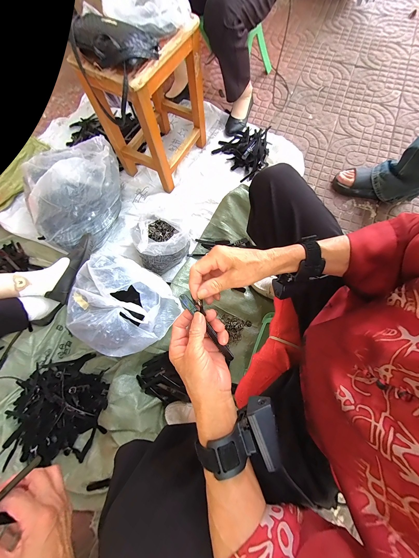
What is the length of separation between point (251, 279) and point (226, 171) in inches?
29.96

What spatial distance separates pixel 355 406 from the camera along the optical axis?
0.229 m

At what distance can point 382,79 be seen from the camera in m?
0.972

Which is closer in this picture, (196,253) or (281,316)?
(281,316)

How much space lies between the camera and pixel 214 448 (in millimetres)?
213

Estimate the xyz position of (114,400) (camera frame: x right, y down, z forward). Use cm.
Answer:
(-26.4, 34.1, 57.1)

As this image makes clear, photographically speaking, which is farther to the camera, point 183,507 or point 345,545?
point 183,507

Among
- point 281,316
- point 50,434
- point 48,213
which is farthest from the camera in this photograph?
point 48,213

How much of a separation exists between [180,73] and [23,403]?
1.336 m

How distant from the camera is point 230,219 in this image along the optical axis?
0.721 metres

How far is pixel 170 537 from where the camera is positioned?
23.3 centimetres

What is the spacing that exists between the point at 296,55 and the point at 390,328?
1527 millimetres

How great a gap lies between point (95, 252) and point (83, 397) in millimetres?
490

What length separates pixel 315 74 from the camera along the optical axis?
1.017 m

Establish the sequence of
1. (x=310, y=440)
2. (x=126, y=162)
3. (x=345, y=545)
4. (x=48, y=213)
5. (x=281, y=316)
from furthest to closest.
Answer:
1. (x=126, y=162)
2. (x=48, y=213)
3. (x=281, y=316)
4. (x=310, y=440)
5. (x=345, y=545)

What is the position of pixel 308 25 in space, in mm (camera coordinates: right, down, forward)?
(539, -1391, 1119)

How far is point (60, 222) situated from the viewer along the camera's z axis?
26.79 inches

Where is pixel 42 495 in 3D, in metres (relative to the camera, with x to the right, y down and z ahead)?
(-0.217, 0.282, 0.266)

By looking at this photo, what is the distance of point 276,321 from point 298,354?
0.083 m

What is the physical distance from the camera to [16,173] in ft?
2.763

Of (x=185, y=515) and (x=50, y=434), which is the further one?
(x=50, y=434)

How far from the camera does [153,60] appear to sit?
0.510 m

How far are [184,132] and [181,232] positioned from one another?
23.84 inches
